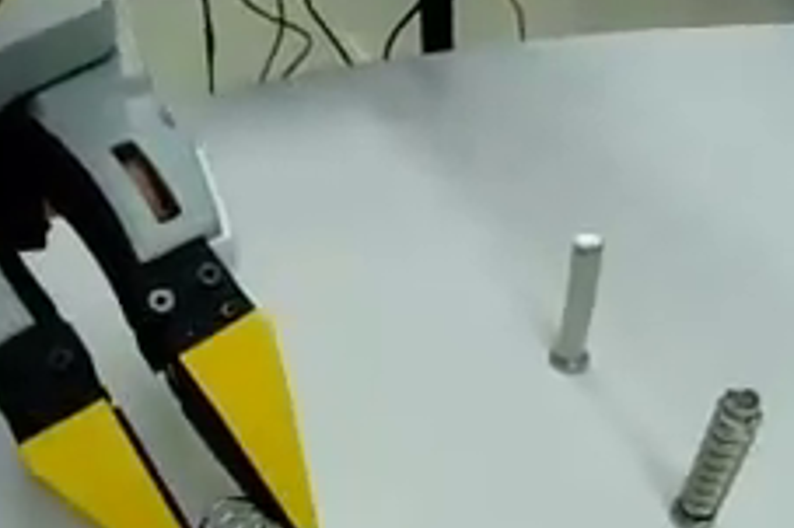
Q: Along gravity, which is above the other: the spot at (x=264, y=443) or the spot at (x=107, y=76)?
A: the spot at (x=107, y=76)
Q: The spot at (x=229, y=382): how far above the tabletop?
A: 0.105 metres
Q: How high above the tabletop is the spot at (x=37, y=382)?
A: 0.112 metres
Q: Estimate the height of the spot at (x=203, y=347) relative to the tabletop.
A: 0.110 metres
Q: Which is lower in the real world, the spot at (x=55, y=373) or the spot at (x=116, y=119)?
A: the spot at (x=55, y=373)
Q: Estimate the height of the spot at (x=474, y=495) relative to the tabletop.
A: 0.000 metres
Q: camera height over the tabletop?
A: 0.207 metres
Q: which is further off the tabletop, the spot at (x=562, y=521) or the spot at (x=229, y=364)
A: the spot at (x=229, y=364)
